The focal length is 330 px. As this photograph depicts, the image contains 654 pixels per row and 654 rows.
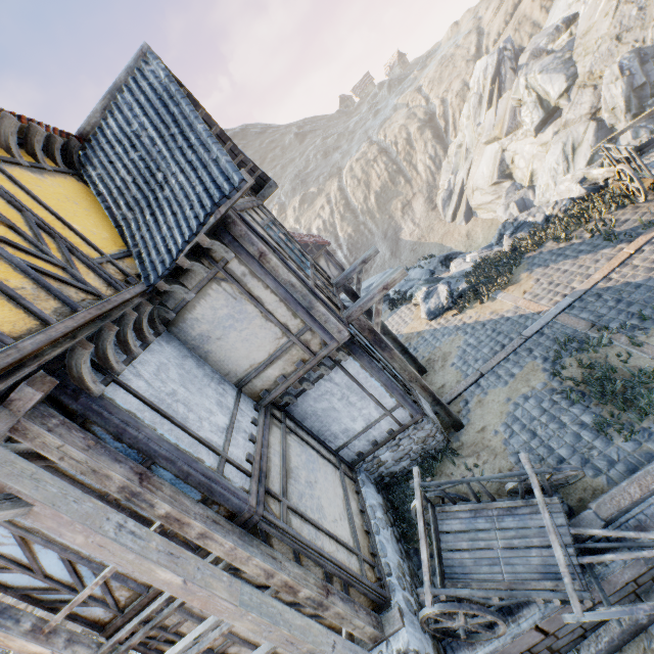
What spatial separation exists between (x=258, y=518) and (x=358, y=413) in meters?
3.61

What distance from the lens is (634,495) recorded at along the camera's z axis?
4.78 metres

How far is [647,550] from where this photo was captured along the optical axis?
4254mm

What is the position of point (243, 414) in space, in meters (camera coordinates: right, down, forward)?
(-1.50, 1.57, 5.87)

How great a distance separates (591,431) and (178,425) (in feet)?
22.8

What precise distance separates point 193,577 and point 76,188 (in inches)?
245

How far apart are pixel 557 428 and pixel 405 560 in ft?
12.7

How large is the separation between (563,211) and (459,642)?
1223 cm

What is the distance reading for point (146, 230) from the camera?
542 cm

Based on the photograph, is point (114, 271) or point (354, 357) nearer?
point (114, 271)

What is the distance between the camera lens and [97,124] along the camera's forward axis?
20.6 ft

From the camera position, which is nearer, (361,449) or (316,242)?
(361,449)

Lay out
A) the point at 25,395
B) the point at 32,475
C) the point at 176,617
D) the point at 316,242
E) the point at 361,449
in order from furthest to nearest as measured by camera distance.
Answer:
1. the point at 316,242
2. the point at 361,449
3. the point at 176,617
4. the point at 25,395
5. the point at 32,475

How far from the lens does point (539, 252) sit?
34.6 ft

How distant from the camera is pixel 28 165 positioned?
16.0 feet

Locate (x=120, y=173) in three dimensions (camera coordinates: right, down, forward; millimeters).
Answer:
(-3718, -2763, 5875)

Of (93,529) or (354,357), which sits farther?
(354,357)

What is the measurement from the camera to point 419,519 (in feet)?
16.4

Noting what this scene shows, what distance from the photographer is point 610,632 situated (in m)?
5.24

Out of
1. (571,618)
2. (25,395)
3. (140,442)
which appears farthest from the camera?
(571,618)

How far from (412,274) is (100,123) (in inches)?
501

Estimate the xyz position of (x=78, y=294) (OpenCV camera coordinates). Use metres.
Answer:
(-2.84, -0.37, 3.73)

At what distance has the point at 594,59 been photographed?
2362cm
